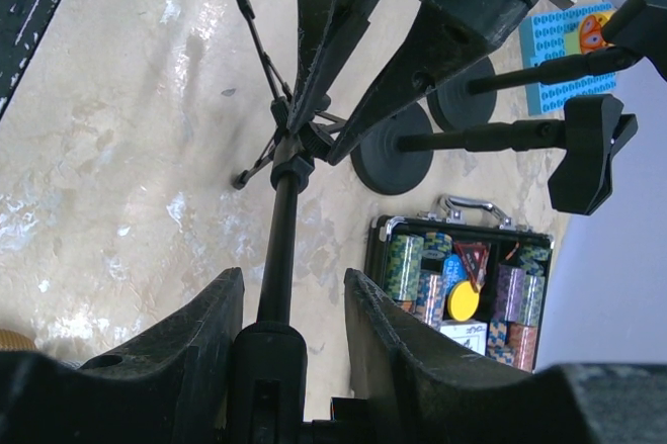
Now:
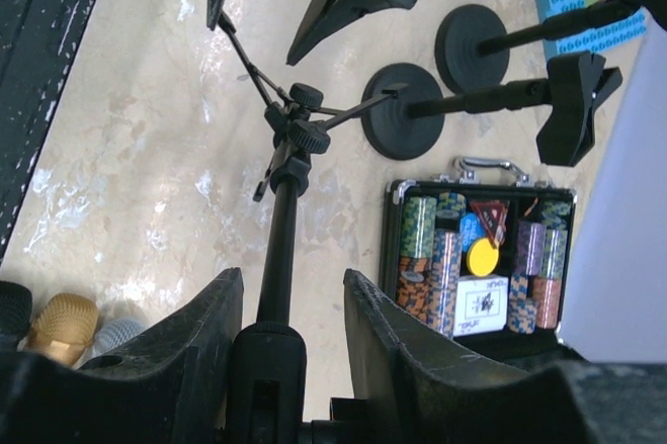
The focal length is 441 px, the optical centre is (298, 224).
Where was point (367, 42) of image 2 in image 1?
[361, 69]
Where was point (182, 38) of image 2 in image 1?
[164, 43]
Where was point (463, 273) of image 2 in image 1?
[444, 318]
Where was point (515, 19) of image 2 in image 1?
[502, 62]
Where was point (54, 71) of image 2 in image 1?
[7, 63]
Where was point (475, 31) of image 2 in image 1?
[466, 69]
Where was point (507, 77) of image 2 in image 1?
[494, 118]
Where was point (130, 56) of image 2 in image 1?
[102, 55]
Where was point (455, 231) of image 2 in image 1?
[440, 272]
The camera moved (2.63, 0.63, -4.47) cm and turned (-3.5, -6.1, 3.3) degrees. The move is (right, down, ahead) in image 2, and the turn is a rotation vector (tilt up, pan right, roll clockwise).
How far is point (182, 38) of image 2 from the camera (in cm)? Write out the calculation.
Same point in image 1: (164, 43)
Lens distortion: small
With the camera's turn undone = (164, 43) rotated by (3.5, 6.1, -3.3) degrees = (200, 23)
Parallax in x = 200 − 182 = 18 px
Pixels from centre = 200 − 298 = -98 px
Depth = (focal length × move right − pixels from centre × move ahead) / parallax = (441 × 2.63 − (-98) × (-4.47)) / 18 = (1159.83 − 438.06) / 18 = 721.77 / 18 = 40.1 cm
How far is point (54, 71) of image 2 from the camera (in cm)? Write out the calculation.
Same point in image 1: (7, 63)
Lens distortion: small
With the camera's turn undone = (7, 63) rotated by (3.5, 6.1, -3.3) degrees = (56, 58)
Parallax in y = 58 − 71 = -13 px
Pixels from centre = 58 − 224 = -166 px
Depth = (focal length × move down − pixels from centre × move ahead) / parallax = (441 × 0.63 − (-166) × (-4.47)) / (-13) = (277.83 − 742.02) / (-13) = -464.19 / (-13) = 35.7 cm
